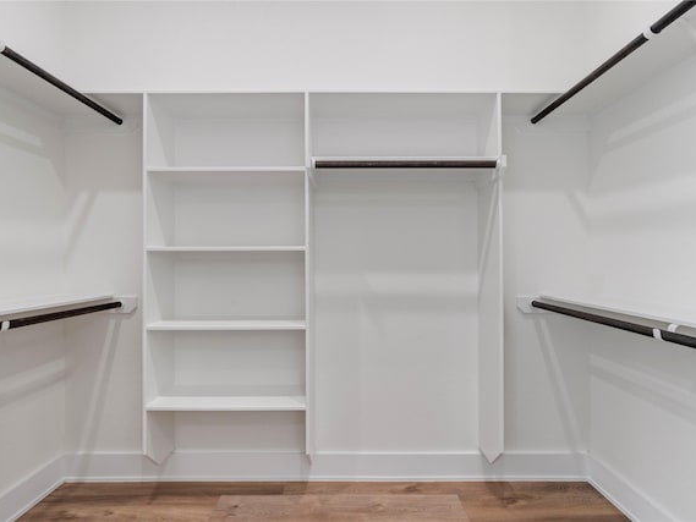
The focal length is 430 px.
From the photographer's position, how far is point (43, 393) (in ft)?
6.79

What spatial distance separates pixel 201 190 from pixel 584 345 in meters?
2.13

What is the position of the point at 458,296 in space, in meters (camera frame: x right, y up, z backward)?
(0.57, -0.18, -2.25)

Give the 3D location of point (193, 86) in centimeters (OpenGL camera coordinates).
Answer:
(-80, 91, -225)

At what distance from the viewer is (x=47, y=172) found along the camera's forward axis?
210 centimetres

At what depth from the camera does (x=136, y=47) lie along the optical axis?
2.25 metres

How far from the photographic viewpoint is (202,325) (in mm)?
1979

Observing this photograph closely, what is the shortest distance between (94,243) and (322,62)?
150 cm

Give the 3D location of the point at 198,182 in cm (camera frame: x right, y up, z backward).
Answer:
(-76, 40, -220)

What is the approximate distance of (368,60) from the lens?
2254mm

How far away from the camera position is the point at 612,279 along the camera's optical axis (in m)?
2.04

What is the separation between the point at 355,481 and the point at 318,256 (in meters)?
1.16

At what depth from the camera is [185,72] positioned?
2.25 metres

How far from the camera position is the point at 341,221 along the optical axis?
2236 mm

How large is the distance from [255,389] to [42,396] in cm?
99

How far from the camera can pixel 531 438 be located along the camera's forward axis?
2235 millimetres

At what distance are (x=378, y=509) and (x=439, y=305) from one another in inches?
39.1

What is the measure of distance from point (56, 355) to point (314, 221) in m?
1.44
